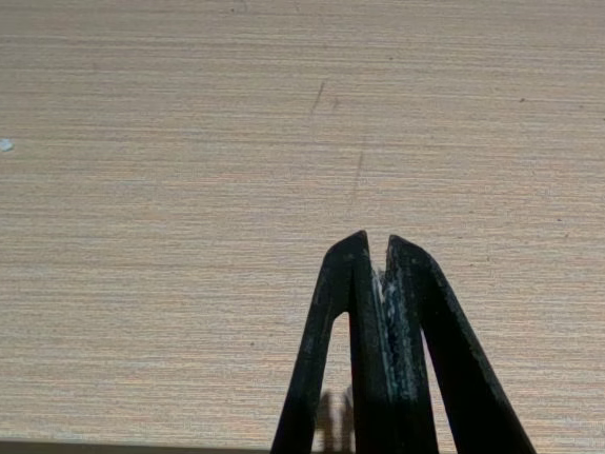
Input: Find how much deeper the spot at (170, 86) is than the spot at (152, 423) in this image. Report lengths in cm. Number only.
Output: 10.8
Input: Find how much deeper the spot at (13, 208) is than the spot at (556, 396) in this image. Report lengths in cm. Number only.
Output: 5.9
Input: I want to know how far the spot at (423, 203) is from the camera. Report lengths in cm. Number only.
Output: 28.4
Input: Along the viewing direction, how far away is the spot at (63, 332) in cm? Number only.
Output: 24.8
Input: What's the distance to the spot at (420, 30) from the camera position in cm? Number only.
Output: 35.9
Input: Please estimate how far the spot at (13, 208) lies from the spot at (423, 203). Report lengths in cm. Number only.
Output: 17.0
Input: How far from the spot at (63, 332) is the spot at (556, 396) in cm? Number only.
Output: 17.6
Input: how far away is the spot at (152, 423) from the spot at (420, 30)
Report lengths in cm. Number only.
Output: 24.1
